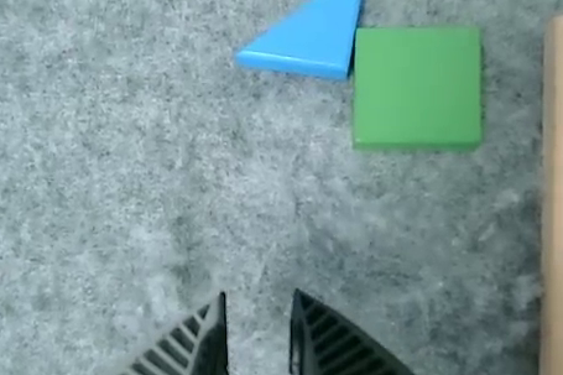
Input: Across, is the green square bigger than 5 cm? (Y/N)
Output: N
